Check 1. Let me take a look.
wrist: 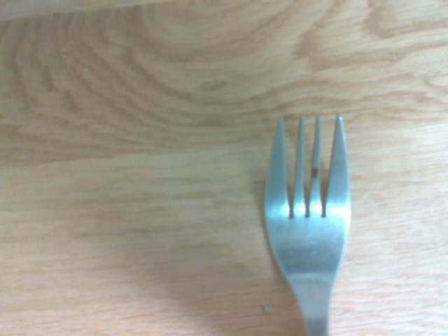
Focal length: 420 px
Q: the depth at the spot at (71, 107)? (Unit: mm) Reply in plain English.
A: It's 146 mm away.
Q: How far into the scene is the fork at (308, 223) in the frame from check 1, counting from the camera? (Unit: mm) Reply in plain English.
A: Roughly 142 mm.
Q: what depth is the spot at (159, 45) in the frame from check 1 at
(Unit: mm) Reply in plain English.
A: Looks like 145 mm.
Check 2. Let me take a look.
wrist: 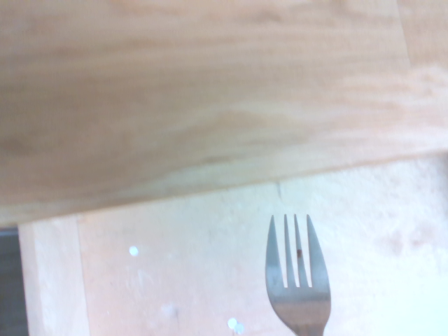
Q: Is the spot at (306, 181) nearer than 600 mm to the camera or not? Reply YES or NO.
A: YES
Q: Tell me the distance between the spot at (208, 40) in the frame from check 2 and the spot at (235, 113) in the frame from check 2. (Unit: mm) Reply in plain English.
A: 45 mm
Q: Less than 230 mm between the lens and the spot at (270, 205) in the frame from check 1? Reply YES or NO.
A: YES
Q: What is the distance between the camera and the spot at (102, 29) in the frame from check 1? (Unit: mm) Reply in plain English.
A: Around 145 mm.
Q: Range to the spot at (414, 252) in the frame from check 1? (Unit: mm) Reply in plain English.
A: Looks like 146 mm.
